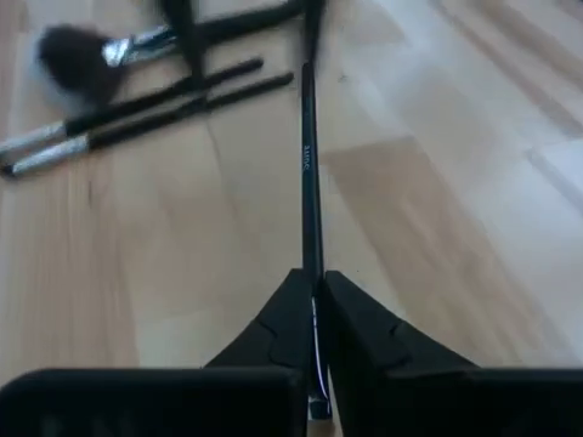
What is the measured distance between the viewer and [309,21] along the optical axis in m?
0.246

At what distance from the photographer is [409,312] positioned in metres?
0.138

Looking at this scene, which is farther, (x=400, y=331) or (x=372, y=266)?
(x=372, y=266)

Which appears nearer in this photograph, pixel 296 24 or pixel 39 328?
pixel 39 328

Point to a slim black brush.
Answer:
(307, 182)

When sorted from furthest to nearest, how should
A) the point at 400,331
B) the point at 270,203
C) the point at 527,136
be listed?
the point at 527,136
the point at 270,203
the point at 400,331

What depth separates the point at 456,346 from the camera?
131 mm

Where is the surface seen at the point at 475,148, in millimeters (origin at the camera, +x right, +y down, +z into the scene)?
(87, -33, 188)

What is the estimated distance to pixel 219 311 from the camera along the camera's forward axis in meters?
0.134

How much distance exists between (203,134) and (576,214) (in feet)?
0.548

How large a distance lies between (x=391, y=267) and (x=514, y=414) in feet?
0.368

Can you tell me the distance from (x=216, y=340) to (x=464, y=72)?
0.652 ft

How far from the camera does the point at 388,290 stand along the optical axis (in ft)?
0.466

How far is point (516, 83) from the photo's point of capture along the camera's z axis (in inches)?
8.68

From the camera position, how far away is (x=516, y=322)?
0.137 m

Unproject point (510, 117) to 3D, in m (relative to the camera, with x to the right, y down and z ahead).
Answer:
(0.112, -0.052, 0.203)

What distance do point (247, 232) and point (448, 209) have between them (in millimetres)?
84

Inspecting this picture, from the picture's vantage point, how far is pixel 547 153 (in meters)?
0.188
